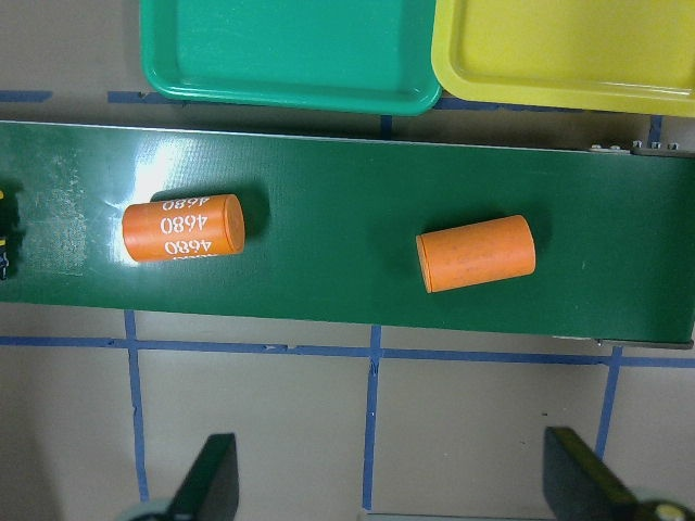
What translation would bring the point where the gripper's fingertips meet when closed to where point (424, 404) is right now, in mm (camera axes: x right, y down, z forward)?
(64, 89, 355)

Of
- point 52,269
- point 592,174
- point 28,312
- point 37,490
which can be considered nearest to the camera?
point 592,174

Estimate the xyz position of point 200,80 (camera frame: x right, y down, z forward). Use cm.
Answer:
(-12.9, -15.5, 43.6)

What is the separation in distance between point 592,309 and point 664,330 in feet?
0.203

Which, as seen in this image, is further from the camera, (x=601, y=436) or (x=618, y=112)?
(x=601, y=436)

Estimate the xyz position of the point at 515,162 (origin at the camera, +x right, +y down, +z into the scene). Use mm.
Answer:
(127, -76, 388)

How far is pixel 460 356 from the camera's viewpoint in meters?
0.501

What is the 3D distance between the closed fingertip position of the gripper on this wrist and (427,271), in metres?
0.232

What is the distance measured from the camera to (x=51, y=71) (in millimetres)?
447

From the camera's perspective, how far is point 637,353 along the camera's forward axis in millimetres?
494

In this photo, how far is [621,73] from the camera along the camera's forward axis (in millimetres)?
430

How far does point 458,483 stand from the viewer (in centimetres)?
53.8

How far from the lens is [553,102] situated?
16.19 inches

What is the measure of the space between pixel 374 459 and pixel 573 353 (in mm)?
231

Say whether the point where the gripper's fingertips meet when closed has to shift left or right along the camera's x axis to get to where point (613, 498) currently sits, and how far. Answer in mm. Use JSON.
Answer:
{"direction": "right", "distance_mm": 46}

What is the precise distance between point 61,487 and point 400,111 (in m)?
0.540

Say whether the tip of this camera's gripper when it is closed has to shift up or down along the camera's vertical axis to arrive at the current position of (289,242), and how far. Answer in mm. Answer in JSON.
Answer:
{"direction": "up", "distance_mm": 72}

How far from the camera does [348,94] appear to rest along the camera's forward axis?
42.8 cm

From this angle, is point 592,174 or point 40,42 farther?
point 40,42

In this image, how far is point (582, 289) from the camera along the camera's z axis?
40.8 centimetres

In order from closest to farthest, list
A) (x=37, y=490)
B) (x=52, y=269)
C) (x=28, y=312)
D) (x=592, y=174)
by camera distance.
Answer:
(x=592, y=174)
(x=52, y=269)
(x=28, y=312)
(x=37, y=490)

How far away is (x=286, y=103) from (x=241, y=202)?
0.305ft

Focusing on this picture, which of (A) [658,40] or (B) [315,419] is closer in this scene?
(A) [658,40]

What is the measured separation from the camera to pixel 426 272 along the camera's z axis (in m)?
0.383

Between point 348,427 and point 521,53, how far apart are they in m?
0.391

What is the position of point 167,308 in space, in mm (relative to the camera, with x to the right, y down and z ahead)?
(-152, 40, 422)

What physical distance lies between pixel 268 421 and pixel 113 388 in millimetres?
164
